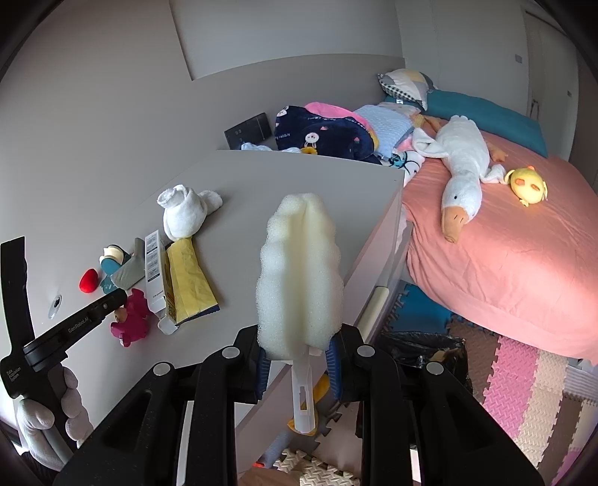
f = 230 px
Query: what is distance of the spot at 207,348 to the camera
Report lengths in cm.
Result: 18.5 centimeters
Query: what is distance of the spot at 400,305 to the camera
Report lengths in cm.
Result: 94.0 centimeters
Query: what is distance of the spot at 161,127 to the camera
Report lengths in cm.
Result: 41.4 centimeters
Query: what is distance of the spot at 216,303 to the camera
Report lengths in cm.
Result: 20.5 centimeters
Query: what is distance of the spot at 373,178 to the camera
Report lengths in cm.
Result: 31.7 centimeters
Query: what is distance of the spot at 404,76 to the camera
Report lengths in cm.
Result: 122.5 centimeters
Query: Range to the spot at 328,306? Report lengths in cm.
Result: 9.1 centimeters
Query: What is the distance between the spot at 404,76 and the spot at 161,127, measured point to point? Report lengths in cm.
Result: 172.4 centimeters
